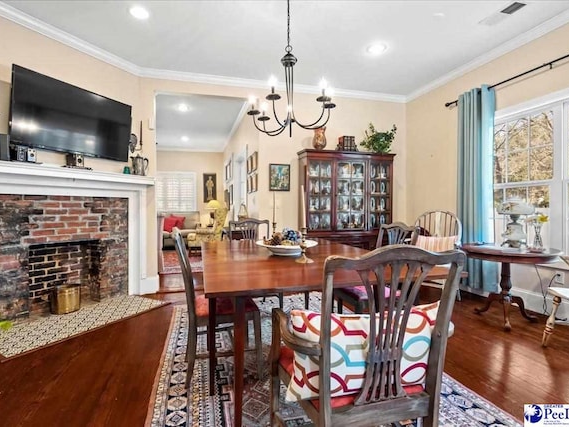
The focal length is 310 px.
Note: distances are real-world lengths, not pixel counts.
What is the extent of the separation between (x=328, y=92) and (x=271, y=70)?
75.2 inches

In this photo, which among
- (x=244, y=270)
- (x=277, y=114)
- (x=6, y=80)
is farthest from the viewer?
(x=277, y=114)

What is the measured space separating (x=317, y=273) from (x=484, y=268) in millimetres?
2915

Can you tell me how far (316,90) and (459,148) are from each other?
2014 mm

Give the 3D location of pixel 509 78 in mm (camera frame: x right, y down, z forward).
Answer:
(2359, -1419, 3411)

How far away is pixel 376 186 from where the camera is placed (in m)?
4.61

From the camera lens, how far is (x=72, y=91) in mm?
3078

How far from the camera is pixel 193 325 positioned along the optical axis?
1774 mm

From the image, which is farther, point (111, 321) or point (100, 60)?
point (100, 60)

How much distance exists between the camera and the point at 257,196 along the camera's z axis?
450 cm

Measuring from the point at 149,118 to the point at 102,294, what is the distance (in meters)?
2.19

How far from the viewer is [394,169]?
495 centimetres

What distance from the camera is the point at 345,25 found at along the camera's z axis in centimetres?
295

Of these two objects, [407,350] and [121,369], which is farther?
[121,369]

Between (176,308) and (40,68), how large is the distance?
8.82 feet

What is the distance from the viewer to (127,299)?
11.5 feet

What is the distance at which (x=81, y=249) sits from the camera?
3.49 metres

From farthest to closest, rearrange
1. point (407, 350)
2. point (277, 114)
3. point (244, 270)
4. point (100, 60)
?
point (277, 114), point (100, 60), point (244, 270), point (407, 350)

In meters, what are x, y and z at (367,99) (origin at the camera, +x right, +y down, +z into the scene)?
(1.25, -1.72, 4.81)

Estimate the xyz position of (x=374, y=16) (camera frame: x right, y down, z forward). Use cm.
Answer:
(79, -174, 282)

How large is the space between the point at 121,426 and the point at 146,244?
2654 millimetres

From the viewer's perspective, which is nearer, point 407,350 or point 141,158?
point 407,350

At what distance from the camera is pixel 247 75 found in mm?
4045
